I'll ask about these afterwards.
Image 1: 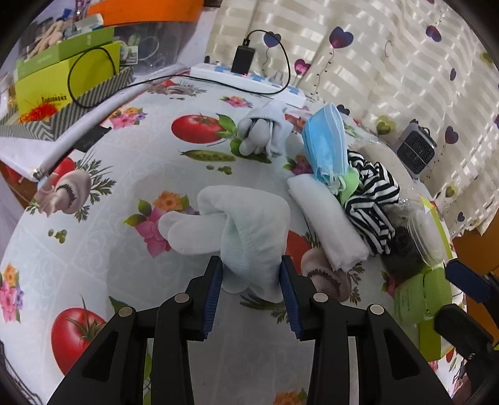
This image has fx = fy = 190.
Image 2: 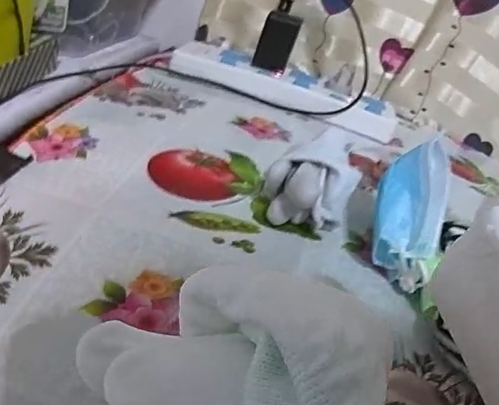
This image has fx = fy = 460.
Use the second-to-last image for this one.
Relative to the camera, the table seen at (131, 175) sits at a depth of 5.4 inches.
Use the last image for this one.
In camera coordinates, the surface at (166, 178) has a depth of 11.2 inches.
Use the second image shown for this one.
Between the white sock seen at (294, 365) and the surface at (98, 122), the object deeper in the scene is the surface at (98, 122).
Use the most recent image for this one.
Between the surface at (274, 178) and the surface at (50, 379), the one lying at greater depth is the surface at (274, 178).
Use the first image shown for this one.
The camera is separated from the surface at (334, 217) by 5.8 inches.
